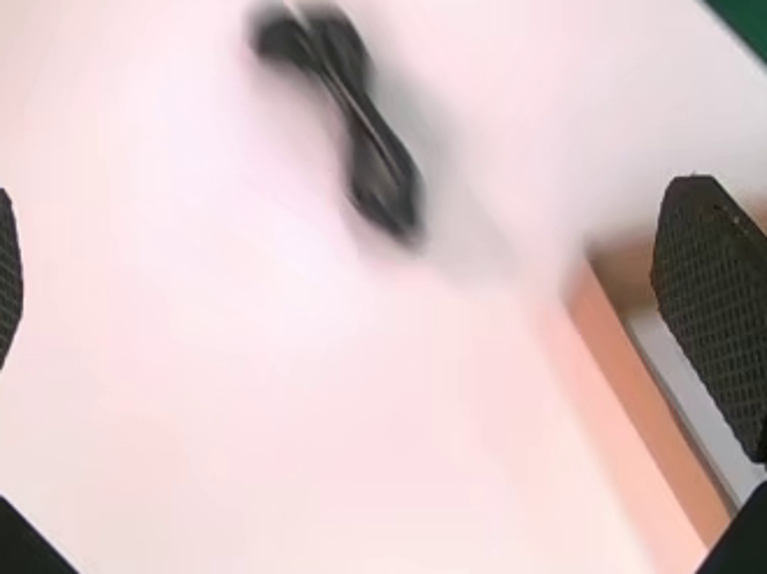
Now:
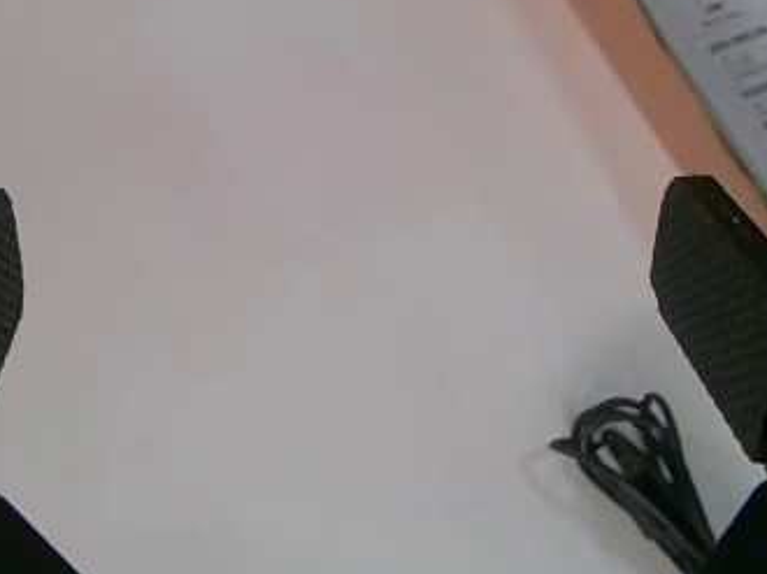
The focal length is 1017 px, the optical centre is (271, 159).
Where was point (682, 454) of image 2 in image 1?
out of view
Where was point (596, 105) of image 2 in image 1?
[632, 478]
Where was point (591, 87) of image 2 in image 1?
[628, 461]
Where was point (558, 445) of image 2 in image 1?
out of view
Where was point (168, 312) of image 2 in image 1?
out of view
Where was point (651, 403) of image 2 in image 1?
out of view
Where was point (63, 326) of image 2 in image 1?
out of view
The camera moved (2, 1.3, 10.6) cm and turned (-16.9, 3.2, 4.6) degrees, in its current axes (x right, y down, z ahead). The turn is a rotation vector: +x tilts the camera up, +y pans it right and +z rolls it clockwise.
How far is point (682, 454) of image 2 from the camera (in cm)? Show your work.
Match in image 1: out of view, so can't triangulate
Estimated depth ≈ 33.7 cm
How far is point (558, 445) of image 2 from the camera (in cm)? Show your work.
Match in image 1: out of view, so can't triangulate
Estimated depth ≈ 33.5 cm
